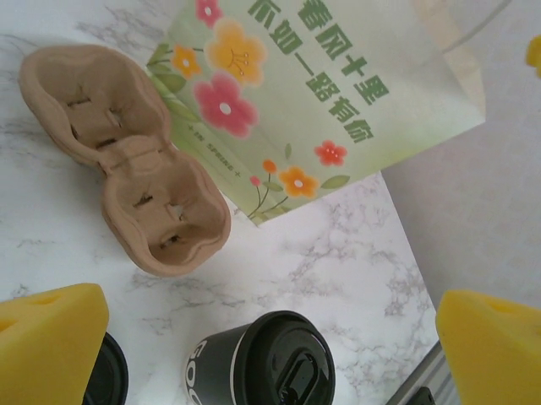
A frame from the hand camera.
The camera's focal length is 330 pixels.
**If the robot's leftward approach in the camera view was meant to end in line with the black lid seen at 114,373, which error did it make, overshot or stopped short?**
Stopped short.

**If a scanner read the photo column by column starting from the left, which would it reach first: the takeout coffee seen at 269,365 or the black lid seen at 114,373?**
The black lid.

